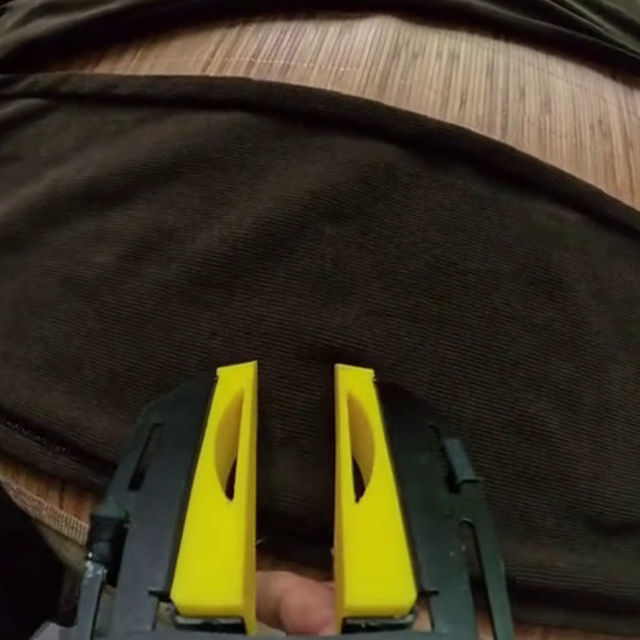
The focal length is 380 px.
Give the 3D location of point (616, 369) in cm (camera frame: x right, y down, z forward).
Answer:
(17.8, 2.2, 19.1)

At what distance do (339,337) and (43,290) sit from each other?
0.624ft

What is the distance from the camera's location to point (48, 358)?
0.648 ft

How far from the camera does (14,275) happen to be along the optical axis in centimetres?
21.2

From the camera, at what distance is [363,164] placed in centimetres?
21.3

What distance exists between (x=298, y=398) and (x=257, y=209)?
0.344ft

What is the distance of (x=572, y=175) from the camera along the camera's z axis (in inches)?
8.42

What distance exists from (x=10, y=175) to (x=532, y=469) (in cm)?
40.8

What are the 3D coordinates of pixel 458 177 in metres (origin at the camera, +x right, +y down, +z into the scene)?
(0.082, -0.085, 0.214)

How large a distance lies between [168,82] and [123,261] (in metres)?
0.135

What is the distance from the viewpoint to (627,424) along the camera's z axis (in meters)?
0.182

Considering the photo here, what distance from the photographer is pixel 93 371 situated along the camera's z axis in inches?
7.65

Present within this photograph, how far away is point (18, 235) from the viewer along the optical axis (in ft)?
0.715

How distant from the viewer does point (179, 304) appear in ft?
0.659

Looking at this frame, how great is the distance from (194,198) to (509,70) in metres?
0.242

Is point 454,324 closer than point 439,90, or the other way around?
point 454,324

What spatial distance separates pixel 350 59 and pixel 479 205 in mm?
134

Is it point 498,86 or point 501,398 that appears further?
point 498,86

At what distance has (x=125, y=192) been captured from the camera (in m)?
0.218

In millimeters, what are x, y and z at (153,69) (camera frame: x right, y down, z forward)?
(-119, -194, 243)

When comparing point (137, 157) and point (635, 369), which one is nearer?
point (635, 369)
